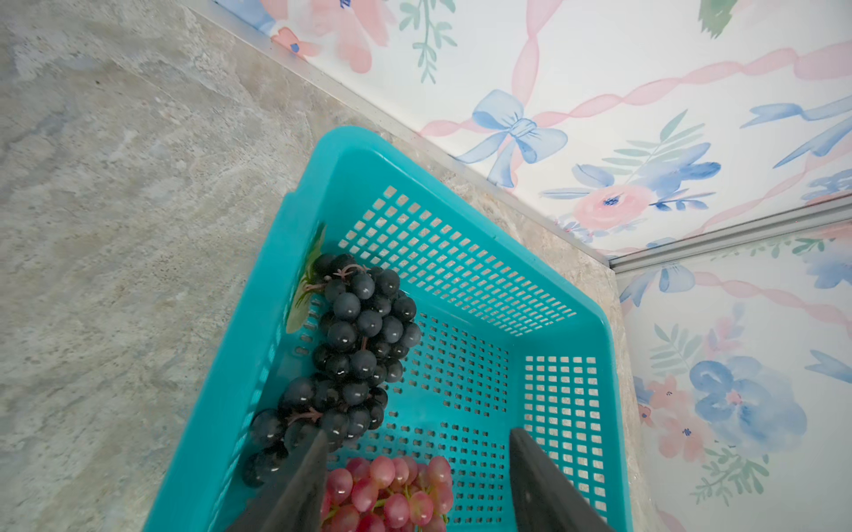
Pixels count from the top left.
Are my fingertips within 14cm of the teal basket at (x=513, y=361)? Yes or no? No
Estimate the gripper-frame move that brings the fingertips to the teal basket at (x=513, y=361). Right: 11.7cm, down: 17.5cm, forward: 22.4cm
